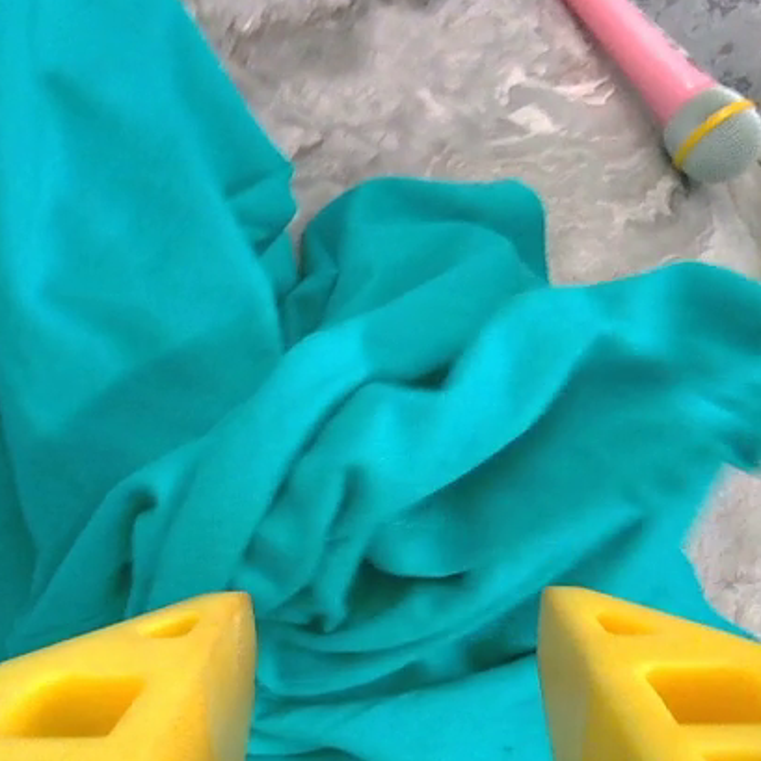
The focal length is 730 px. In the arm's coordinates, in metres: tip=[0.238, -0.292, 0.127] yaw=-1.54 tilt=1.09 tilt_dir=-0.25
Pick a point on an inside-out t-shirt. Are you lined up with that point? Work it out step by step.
Inside-out t-shirt: pixel (391, 449)
Going straight down, the gripper lands at: (187, 721)
Error right in the picture ≈ 0.009 m
Error up in the picture ≈ 0.035 m
Picture right, in the arm's axes = (cos(yaw), sin(yaw)) = (cos(-1.54), sin(-1.54)) = (0.031, -1.000)
Picture up, in the arm's axes = (-sin(yaw), cos(yaw)) = (1.000, 0.031)
Move = error right × picture right + error up × picture up = 0.009 × (0.031, -1.000) + 0.035 × (1.000, 0.031) = (0.035, -0.008) m
Target = tip + move = (0.238, -0.292) + (0.035, -0.008) = (0.273, -0.300) m
Length of the move = √(0.035² + (-0.008)²) = 0.036 m
Lined up (within 0.02 m)? 0.036 ≥ 0.02, so no
